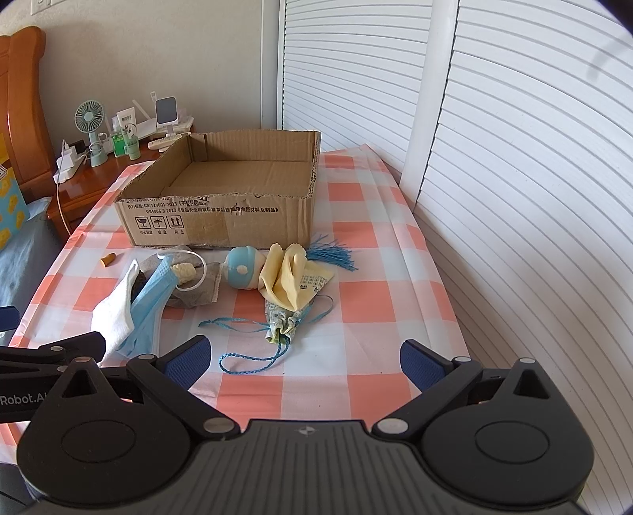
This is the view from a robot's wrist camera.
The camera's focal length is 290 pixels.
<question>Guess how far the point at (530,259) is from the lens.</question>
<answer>About 12.1 inches</answer>
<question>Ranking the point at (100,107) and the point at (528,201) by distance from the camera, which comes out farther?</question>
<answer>The point at (100,107)</answer>
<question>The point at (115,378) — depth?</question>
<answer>About 2.9 inches</answer>
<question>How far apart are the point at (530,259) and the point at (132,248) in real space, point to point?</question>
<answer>About 21.4 inches</answer>
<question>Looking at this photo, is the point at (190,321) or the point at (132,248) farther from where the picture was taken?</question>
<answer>The point at (132,248)</answer>
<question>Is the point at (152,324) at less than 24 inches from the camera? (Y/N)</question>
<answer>Y</answer>
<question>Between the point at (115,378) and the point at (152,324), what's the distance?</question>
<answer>About 7.6 inches</answer>
